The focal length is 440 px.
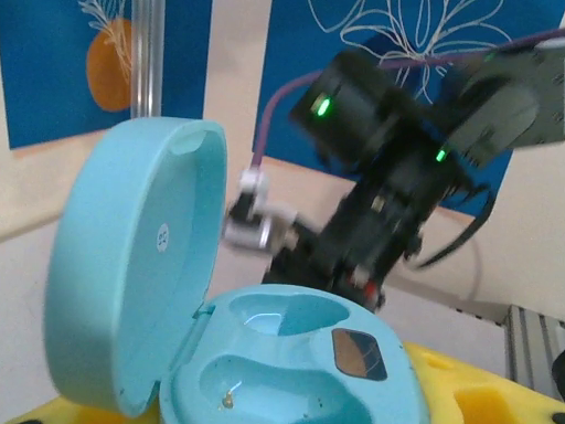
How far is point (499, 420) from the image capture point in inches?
2.61

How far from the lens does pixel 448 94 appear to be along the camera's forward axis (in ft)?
0.952

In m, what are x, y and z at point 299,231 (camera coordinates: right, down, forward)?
(0.011, 0.012, 0.271)

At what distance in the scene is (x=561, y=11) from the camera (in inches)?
21.64

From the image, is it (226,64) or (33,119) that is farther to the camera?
(226,64)

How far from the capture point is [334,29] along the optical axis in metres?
0.673

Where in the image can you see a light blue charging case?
(300, 398)

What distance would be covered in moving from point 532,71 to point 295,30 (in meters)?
0.511

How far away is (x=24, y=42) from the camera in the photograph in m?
0.607

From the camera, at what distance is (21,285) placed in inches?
21.93

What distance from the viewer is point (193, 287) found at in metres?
0.093

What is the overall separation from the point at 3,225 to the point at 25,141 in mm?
132

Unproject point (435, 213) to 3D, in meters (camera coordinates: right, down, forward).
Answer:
(0.247, 0.003, 0.697)

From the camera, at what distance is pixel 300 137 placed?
2.467 feet

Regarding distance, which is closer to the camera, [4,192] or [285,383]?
[285,383]

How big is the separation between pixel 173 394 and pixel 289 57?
28.08 inches

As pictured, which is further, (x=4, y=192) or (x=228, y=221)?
(x=4, y=192)

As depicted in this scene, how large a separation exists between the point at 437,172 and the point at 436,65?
403 mm
